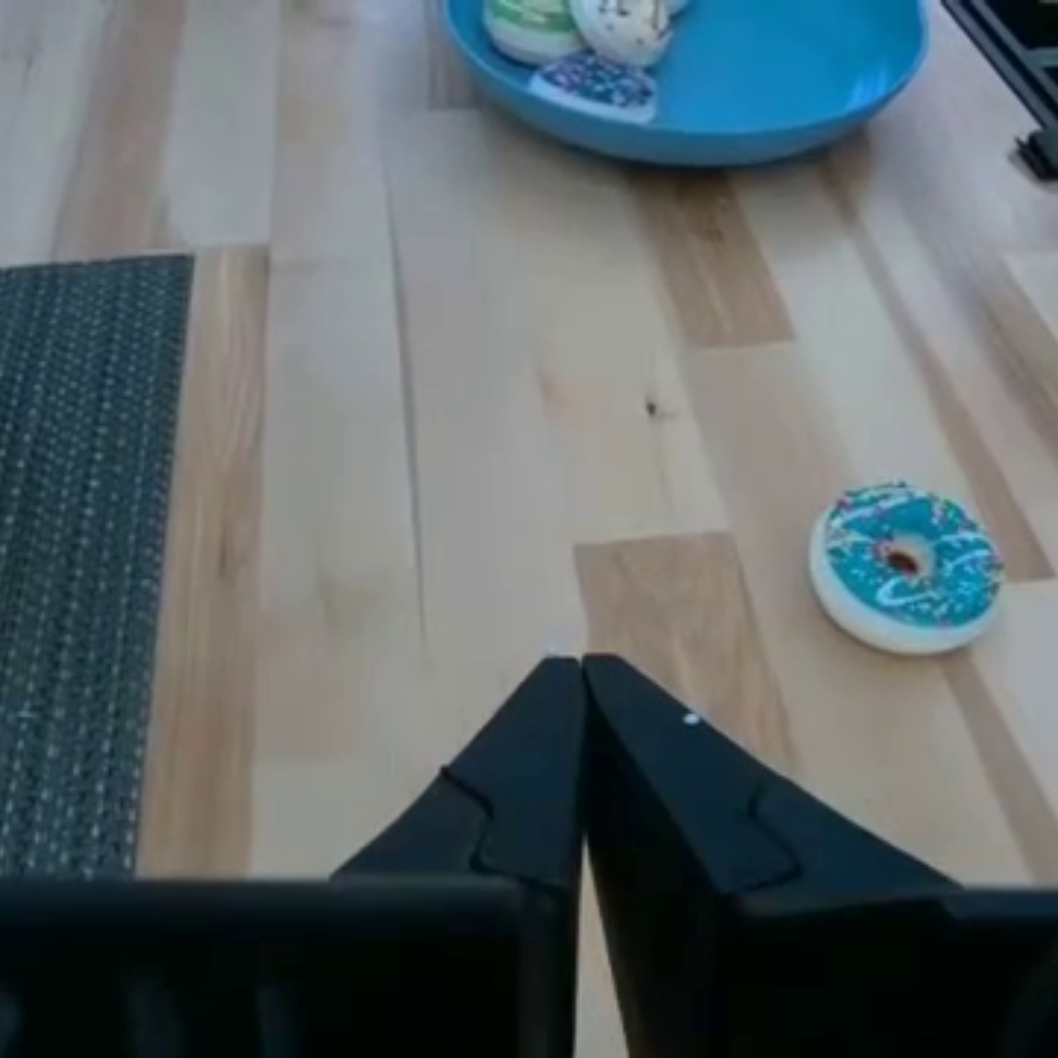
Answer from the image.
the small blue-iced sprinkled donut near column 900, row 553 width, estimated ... 4.7 cm
